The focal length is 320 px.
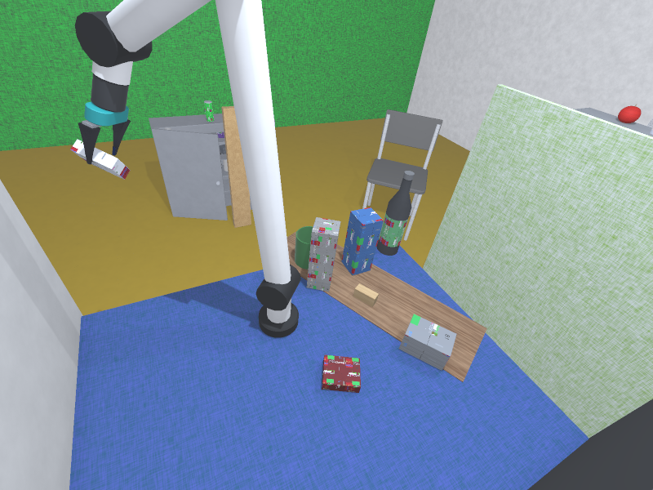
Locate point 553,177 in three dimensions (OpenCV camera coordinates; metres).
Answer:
(0.647, -0.192, 0.918)

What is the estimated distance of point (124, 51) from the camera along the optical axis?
1.864 feet

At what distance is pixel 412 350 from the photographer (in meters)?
0.82

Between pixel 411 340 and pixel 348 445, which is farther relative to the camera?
pixel 411 340

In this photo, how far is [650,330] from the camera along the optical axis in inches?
31.35

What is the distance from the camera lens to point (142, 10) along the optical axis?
1.608ft

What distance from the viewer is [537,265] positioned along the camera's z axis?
1.02 metres

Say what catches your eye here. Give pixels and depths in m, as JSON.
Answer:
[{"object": "box", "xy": [322, 253], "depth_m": 0.879}, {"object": "bottle", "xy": [396, 218], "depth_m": 1.034}]

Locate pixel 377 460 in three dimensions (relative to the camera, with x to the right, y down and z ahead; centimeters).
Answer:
(10.2, 43.0, 64.4)

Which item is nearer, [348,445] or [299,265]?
[348,445]

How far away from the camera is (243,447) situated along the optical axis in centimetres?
63.8

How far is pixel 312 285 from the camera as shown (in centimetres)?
96.4

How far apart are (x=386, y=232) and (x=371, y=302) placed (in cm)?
26.6

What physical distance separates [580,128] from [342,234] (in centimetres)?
185.0

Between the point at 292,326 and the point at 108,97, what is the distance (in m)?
0.63

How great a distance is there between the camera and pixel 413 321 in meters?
0.83

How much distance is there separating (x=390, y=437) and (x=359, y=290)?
37.9 centimetres

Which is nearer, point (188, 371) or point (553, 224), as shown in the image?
point (188, 371)
